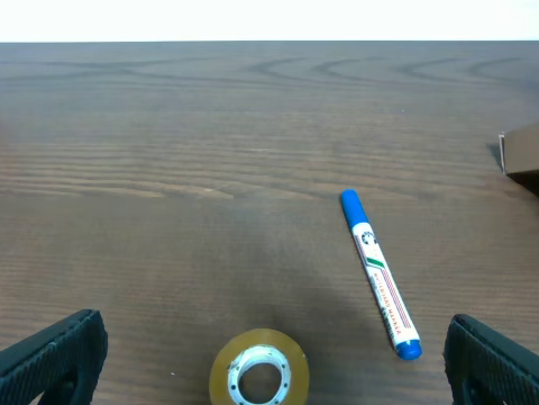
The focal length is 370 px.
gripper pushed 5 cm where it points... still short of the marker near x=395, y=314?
Yes
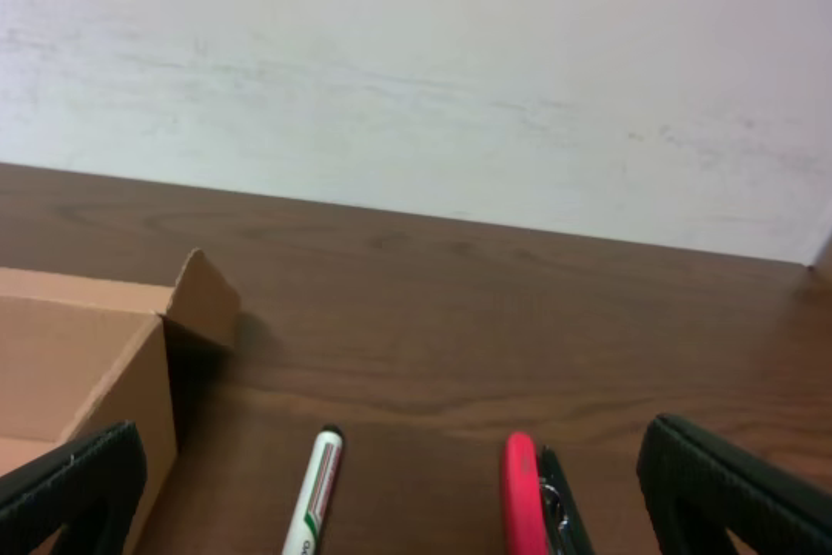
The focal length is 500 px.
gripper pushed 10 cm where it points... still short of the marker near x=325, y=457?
Yes
